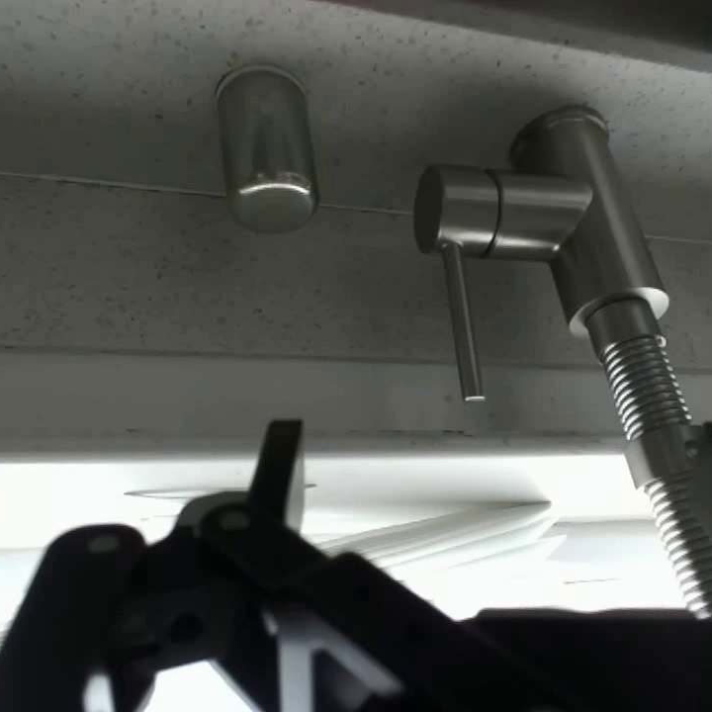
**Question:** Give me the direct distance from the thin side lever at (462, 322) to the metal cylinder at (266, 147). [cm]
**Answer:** 11.9 centimeters

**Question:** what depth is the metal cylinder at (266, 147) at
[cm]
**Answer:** 32.5 centimeters

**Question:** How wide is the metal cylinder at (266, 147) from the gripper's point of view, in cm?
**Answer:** 4.2 centimeters

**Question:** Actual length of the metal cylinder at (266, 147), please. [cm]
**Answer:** 8.0 centimeters

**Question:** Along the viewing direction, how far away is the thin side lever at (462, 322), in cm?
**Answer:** 33.5 centimeters

